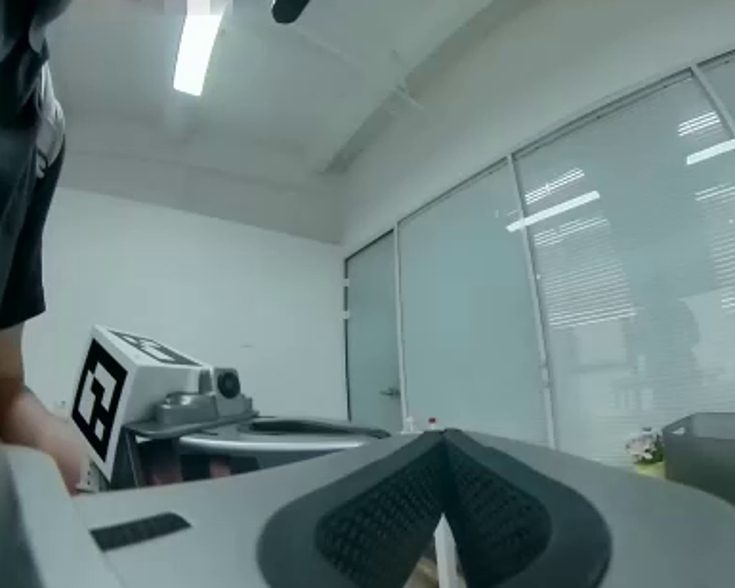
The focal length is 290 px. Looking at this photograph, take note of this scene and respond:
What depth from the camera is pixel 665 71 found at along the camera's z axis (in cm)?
66.2

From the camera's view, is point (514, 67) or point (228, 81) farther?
point (228, 81)

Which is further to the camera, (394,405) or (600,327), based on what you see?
(394,405)

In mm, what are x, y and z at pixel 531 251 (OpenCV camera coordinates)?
(821, -222, 1295)

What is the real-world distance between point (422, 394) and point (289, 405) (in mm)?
1302

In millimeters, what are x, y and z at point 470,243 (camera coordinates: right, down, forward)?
(612, -309, 1649)

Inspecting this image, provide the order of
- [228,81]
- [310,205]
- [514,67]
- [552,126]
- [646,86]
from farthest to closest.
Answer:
[310,205]
[228,81]
[514,67]
[552,126]
[646,86]

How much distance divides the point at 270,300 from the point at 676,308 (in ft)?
9.27

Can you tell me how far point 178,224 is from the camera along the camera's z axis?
2.39 meters

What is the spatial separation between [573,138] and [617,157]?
0.28 m

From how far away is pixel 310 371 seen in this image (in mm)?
2696

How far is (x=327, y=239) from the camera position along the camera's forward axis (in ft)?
10.12

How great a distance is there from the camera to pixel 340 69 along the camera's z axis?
6.783 ft

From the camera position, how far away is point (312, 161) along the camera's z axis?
9.949ft

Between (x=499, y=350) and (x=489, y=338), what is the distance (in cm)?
8.9

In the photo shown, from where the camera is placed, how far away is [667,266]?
74.0 cm

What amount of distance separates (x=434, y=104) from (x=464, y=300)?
1.71 metres

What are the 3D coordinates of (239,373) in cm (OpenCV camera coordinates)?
(-108.7, 65.2, 241.1)

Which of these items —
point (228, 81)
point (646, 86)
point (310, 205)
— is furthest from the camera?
point (310, 205)

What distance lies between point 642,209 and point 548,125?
0.72 m

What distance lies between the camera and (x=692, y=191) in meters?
0.65

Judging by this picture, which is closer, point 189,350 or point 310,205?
point 189,350

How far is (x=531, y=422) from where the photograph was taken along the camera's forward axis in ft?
3.88
